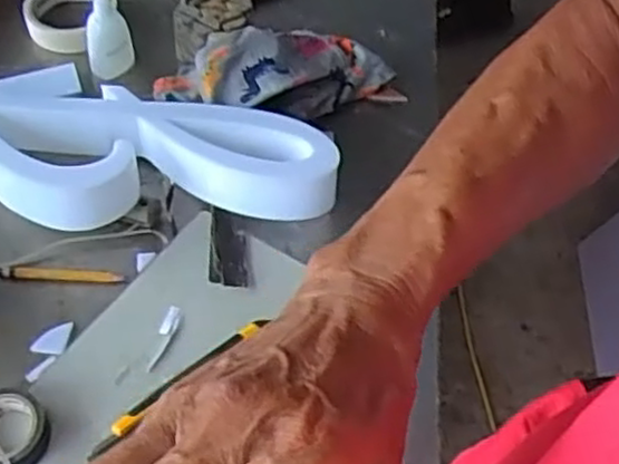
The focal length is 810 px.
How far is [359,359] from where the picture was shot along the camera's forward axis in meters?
0.275

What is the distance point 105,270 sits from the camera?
62.5cm

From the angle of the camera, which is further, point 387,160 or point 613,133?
point 387,160

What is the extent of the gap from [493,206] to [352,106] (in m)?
0.415

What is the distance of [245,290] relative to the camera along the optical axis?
1.989 feet

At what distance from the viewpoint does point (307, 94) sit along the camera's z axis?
2.355 ft

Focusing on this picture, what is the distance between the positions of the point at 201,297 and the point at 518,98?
0.314 metres

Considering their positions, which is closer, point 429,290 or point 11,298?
point 429,290

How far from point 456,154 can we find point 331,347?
116 millimetres

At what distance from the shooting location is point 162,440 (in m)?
0.249

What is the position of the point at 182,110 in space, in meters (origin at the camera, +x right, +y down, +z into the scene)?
(-0.105, -0.100, 0.666)

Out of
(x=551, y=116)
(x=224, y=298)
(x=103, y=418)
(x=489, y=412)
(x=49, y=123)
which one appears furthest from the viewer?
(x=489, y=412)

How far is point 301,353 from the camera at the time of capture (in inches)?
10.65

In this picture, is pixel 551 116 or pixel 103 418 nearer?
pixel 551 116

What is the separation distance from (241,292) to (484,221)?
0.968 ft

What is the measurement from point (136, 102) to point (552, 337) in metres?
1.042

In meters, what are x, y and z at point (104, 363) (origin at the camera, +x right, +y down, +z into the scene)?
(-0.145, 0.093, 0.566)

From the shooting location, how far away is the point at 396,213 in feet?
1.111

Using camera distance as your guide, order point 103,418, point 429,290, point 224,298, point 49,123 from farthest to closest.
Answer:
1. point 49,123
2. point 224,298
3. point 103,418
4. point 429,290

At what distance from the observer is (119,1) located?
802 mm

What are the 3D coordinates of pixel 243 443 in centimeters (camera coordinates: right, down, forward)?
(-1.9, 6.2, 23.9)

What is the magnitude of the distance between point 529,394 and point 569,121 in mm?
1151

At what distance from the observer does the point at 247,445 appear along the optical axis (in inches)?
9.41
